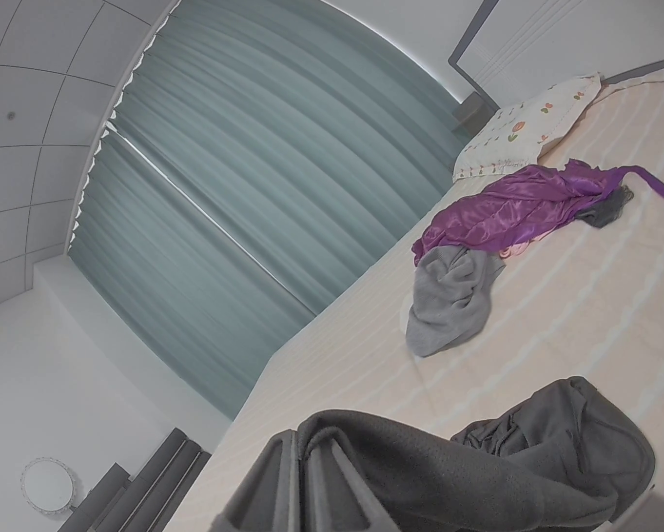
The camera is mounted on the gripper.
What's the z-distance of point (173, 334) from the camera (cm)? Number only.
206.7
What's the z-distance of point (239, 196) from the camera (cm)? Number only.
169.2
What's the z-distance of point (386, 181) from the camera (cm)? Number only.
157.8
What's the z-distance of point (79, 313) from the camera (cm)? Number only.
176.6
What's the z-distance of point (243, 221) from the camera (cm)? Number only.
173.5
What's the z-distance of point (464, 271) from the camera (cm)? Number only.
41.6
